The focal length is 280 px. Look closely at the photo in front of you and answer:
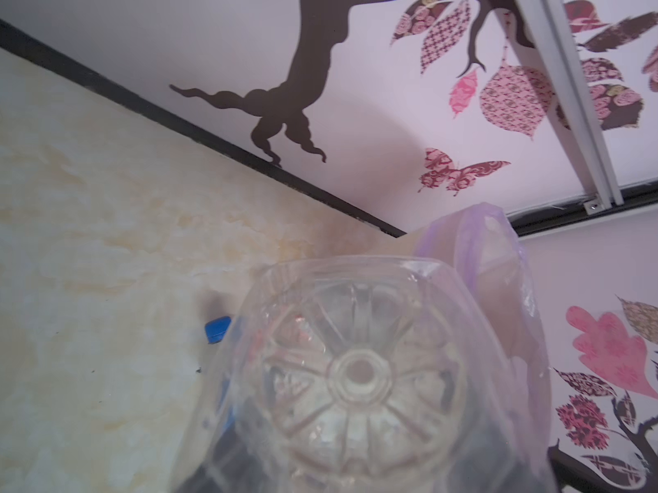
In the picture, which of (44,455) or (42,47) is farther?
(42,47)

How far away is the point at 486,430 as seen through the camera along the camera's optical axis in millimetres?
177

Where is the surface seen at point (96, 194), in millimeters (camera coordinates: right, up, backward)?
(-263, 56, -345)

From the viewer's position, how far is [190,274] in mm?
387

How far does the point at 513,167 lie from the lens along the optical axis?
0.51 meters

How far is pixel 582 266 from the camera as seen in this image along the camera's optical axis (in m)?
0.56

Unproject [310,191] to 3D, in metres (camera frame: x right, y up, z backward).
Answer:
(-0.034, 0.107, -0.568)

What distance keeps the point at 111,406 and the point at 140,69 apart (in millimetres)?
378

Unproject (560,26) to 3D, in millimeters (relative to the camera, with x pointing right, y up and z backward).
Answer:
(229, 203, -239)

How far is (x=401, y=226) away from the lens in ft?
2.51

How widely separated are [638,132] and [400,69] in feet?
1.33

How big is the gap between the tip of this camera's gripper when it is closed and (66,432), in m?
0.34

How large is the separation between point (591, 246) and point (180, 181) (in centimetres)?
80.2

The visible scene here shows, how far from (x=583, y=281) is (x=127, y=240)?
82.0 centimetres

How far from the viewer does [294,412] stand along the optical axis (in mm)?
155

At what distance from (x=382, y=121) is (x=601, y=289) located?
1.845 ft

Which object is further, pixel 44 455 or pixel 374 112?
pixel 374 112

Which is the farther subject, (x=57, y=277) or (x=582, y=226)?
(x=582, y=226)

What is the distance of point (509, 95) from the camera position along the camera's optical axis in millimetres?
364

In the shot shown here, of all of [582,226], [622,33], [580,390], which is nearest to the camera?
[622,33]

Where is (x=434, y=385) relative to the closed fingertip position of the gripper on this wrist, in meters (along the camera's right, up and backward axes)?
(0.053, -0.029, -0.063)

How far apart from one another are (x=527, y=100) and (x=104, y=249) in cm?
57.9

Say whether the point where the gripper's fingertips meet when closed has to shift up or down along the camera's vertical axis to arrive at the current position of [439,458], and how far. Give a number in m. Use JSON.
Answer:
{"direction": "down", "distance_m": 0.055}

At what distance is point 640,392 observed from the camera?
44.9 cm

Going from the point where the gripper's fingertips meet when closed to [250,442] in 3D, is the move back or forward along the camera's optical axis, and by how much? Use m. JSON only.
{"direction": "back", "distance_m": 0.027}

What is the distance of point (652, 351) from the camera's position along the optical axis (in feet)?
1.46

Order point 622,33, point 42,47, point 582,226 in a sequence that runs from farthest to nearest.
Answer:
point 582,226, point 42,47, point 622,33
